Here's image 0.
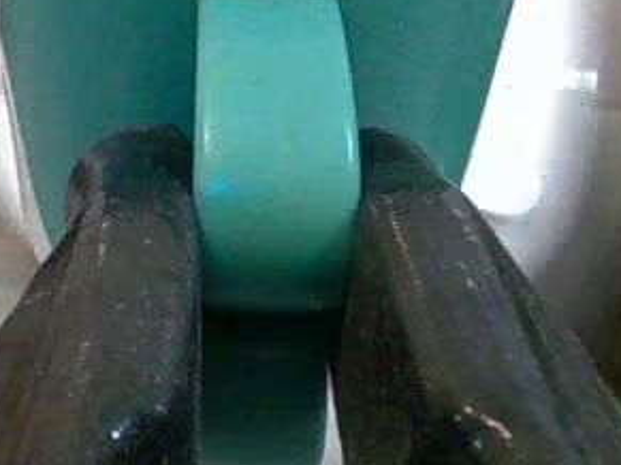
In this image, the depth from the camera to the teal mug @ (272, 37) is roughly 8.5 centimeters.
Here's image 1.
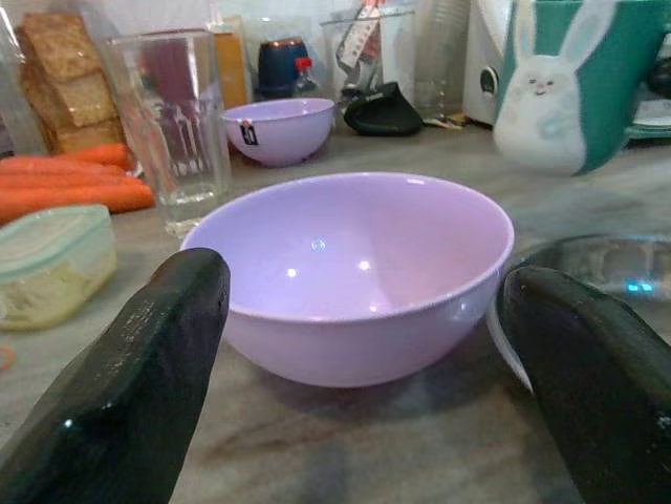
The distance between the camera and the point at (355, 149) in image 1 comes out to 55.1 centimeters.
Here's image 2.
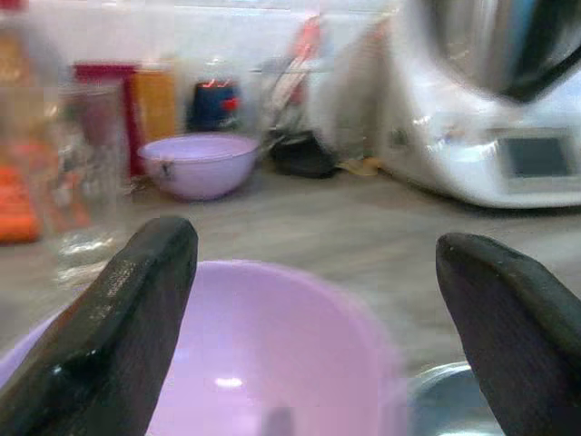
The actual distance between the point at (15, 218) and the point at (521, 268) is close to 41.2 centimeters.
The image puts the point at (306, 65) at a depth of 55.1 centimeters.
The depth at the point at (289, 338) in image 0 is 8.6 centimeters.
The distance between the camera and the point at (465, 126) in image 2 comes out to 43.4 centimeters.
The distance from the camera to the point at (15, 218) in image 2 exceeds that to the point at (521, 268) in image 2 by 27.4 centimeters.
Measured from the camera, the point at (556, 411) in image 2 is 5.9 centimeters away.
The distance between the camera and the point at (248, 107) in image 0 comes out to 7.9 centimeters.
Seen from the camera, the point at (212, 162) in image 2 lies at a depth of 41.6 centimeters.
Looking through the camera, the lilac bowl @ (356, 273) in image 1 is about 23.6 centimeters away.
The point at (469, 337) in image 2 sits 8.5 centimeters from the camera.
